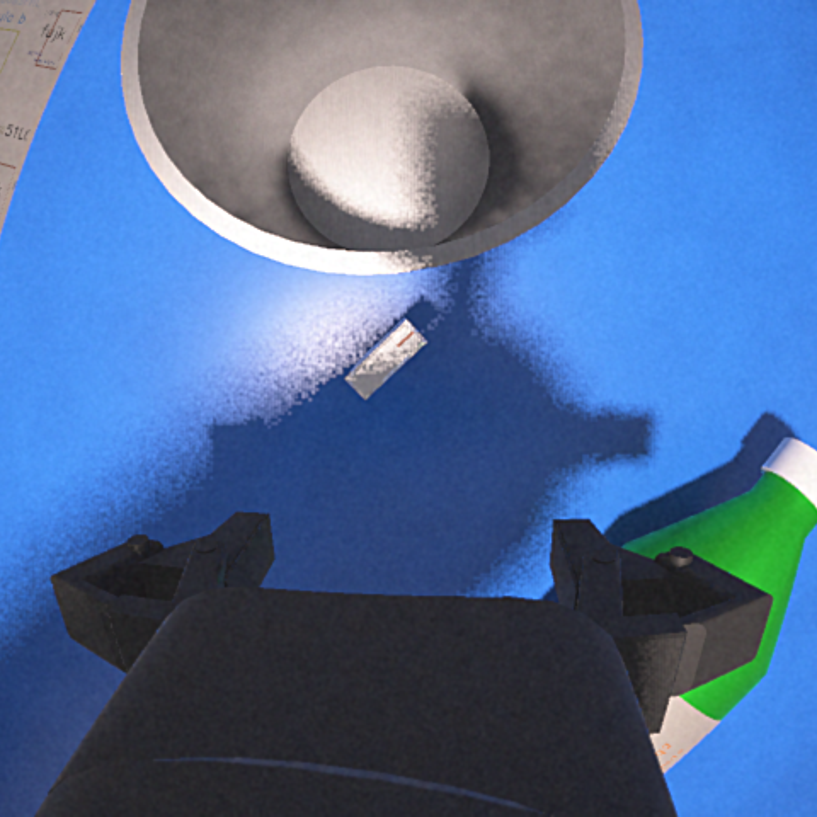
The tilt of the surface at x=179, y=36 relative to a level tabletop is 86°.
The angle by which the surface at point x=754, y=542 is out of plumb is 42°.
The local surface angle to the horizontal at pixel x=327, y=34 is 85°.
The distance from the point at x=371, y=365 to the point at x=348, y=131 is 3.3in.
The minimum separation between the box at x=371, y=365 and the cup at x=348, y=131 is 0.5in.
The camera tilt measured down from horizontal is 80°.
